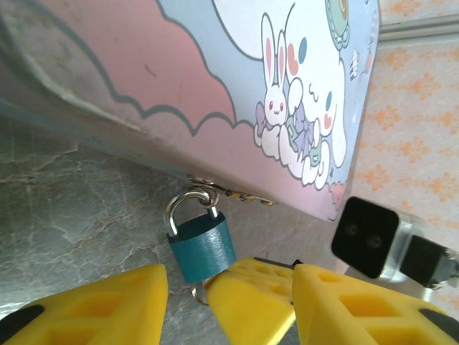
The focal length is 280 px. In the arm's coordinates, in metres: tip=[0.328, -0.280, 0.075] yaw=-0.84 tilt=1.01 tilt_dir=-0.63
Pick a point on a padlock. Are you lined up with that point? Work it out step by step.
Padlock: pixel (201, 244)
Going straight down, the gripper lands at: (113, 231)
Error right in the picture ≈ 0.011 m
Error up in the picture ≈ 0.001 m
Picture right, in the arm's axes = (cos(yaw), sin(yaw)) = (cos(-0.84), sin(-0.84)) = (0.667, -0.745)
Picture up, in the arm's axes = (-sin(yaw), cos(yaw)) = (0.745, 0.667)
Move = error right · picture right + error up · picture up = 0.011 · (0.667, -0.745) + 0.001 · (0.745, 0.667) = (0.008, -0.008) m
New position = tip + move = (0.328, -0.280) + (0.008, -0.008) = (0.336, -0.288) m
Length of the move = √(0.008² + (-0.008)²) = 0.011 m
Lined up (within 0.02 m)? 0.011 < 0.02, so yes
